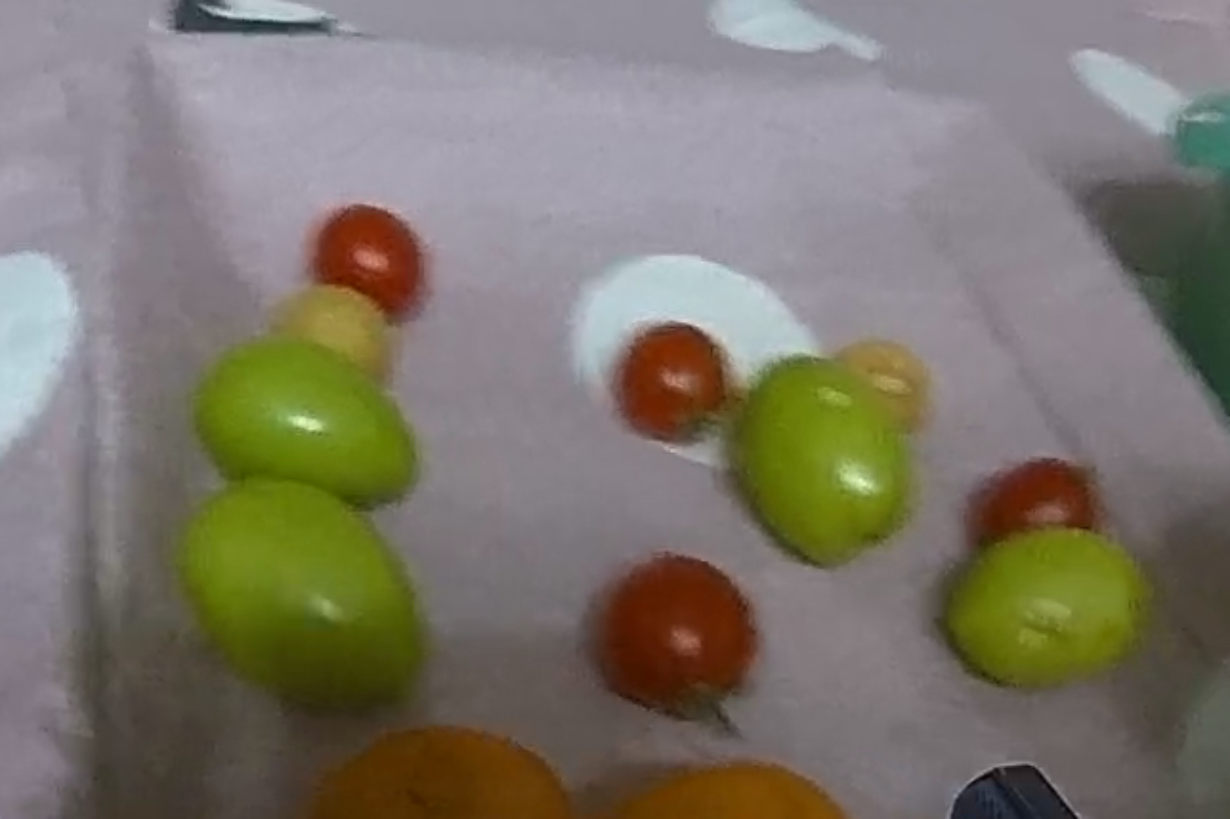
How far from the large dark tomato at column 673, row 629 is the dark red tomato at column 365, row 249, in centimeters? 11.8 cm
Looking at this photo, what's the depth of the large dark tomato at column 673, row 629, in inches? 8.5 in
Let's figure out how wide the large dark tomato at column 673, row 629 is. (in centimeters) 3.1 cm
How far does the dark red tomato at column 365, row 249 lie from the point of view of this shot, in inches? 10.9 in
